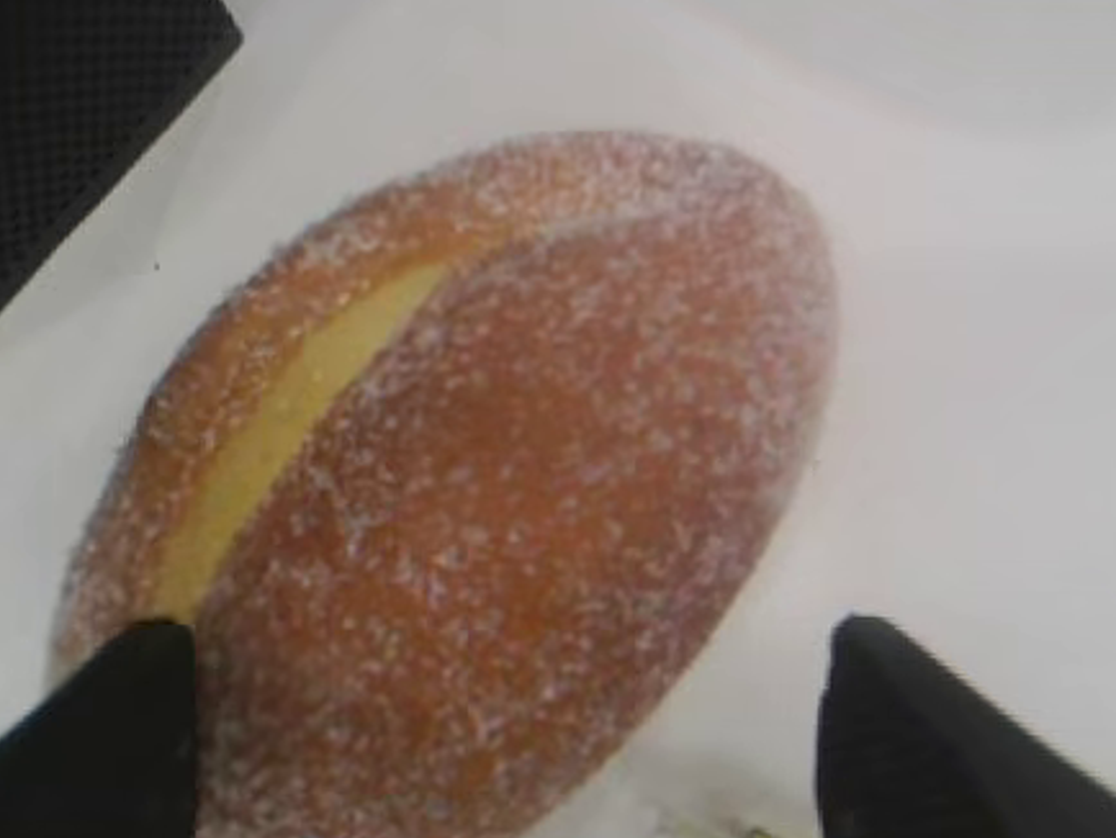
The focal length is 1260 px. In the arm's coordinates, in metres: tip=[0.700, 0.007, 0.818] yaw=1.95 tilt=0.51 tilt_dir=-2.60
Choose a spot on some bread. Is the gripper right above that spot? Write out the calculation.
Bread: at (487, 551)
Spot straight below the gripper: (509, 711)
Gap right in the image ≈ -0.001 m
Gap up in the image ≈ 0.014 m
Image right, in the arm's axes = (cos(yaw), sin(yaw)) = (cos(1.95), sin(1.95)) = (-0.370, 0.929)
Image up, in the arm's axes = (-sin(yaw), cos(yaw)) = (-0.929, -0.370)
Move = gap right × image right + gap up × image up = -0.001 × (-0.370, 0.929) + 0.014 × (-0.929, -0.370) = (-0.013, -0.006) m
Target = tip + move = (0.700, 0.007) + (-0.013, -0.006) = (0.687, 0.001) m
Distance to move = √((-0.013)² + (-0.006)²) = 0.014 m
Lined up (within 0.02 m)? 0.014 < 0.02, so yes
